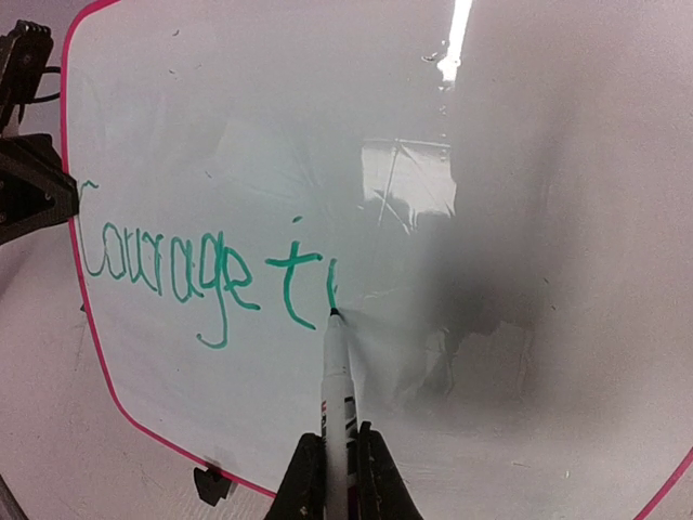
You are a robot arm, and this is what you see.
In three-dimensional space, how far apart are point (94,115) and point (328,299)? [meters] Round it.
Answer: 0.15 meters or so.
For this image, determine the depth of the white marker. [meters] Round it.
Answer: I'd say 0.10 meters.
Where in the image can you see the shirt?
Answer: I can't find the shirt in this picture.
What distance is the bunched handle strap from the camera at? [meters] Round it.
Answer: I can't answer that: there isn't a bunched handle strap in the photo.
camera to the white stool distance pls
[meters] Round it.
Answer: No white stool in view, so I can't say.
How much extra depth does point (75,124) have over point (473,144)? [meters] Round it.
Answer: Close to 0.06 meters.
